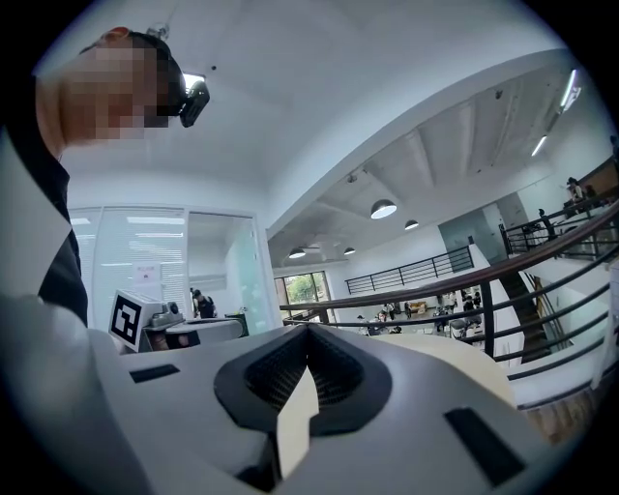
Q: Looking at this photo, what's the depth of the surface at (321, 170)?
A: 134.6 cm
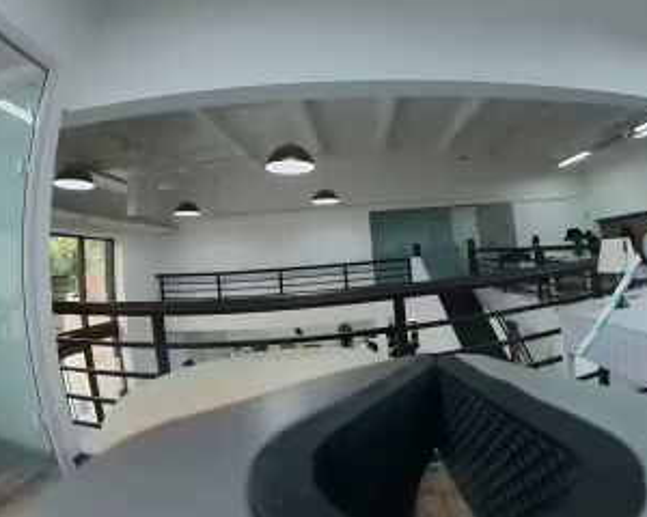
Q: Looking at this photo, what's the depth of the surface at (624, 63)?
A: 141.8 cm
